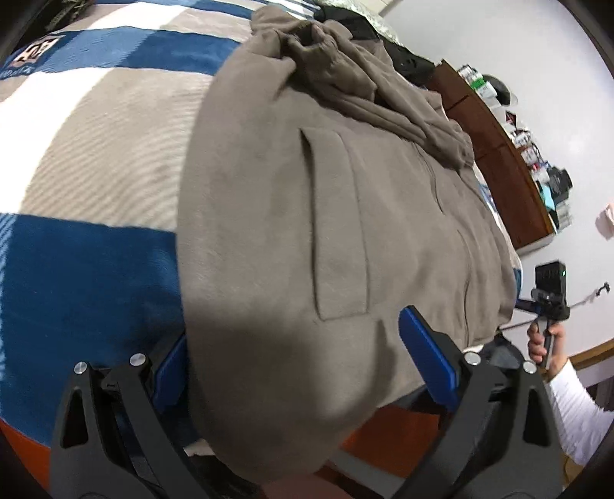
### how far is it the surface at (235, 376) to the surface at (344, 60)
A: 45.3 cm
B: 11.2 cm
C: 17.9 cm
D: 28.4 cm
D

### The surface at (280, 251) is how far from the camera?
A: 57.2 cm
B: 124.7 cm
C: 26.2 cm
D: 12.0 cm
D

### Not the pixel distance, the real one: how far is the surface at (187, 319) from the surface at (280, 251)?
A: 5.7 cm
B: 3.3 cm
A

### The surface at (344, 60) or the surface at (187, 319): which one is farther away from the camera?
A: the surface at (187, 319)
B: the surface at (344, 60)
B

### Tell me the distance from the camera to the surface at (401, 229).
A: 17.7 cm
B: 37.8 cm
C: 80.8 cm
A

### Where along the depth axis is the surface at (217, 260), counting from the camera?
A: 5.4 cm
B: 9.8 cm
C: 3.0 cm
B

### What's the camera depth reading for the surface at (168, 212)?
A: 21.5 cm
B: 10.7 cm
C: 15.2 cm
B

